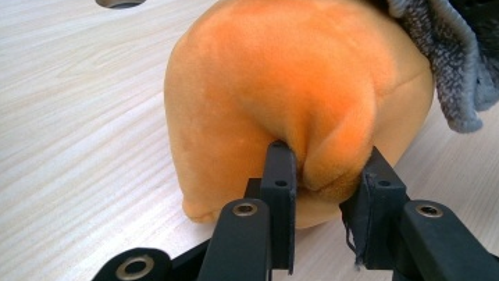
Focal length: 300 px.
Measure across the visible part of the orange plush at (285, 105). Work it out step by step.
Actual span: about 9.1 cm
Edges: (166, 105), (428, 105)
Span in the image = 428 - 166 = 262 px
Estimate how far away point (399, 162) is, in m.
0.20
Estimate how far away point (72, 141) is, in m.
0.19
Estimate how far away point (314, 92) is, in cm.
7.8
